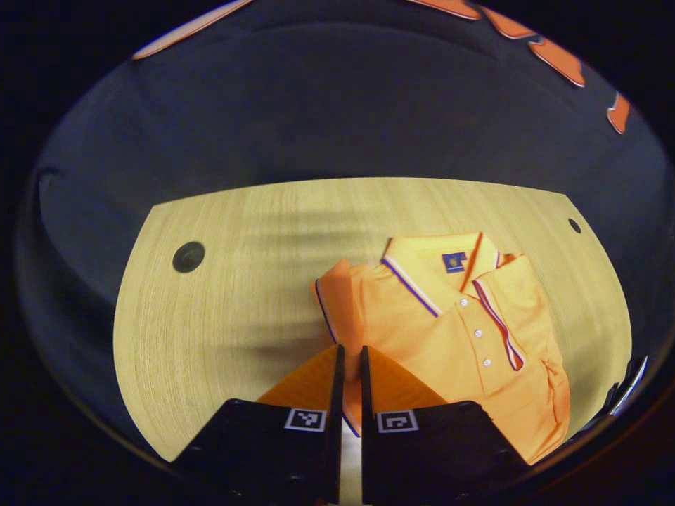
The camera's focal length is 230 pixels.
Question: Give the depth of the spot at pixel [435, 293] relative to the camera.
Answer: Roughly 253 millimetres from the viewpoint.

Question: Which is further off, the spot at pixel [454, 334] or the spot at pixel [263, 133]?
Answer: The spot at pixel [263, 133], it's more distant.

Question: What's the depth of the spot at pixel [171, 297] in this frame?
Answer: Roughly 241 millimetres from the viewpoint.

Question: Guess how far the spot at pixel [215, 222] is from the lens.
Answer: Its depth is about 324 millimetres.

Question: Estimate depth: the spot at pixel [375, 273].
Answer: The camera is 273 millimetres from the spot at pixel [375, 273].

